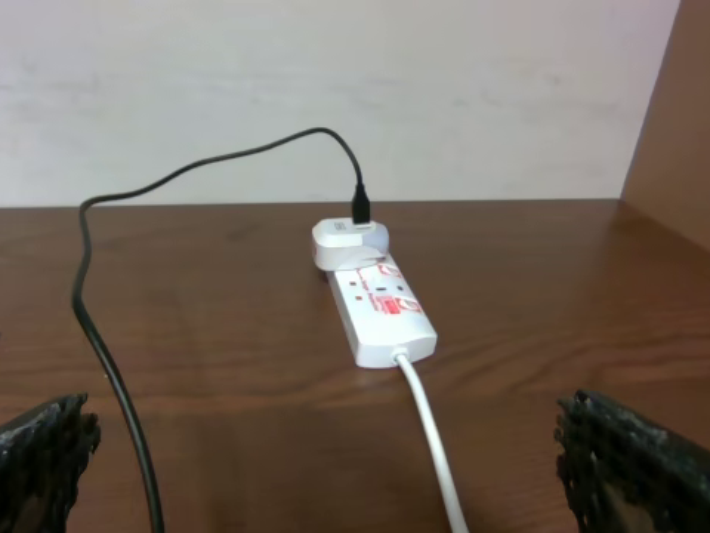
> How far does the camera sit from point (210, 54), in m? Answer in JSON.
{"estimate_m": 0.517}
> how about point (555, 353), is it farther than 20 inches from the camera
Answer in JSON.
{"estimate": false}
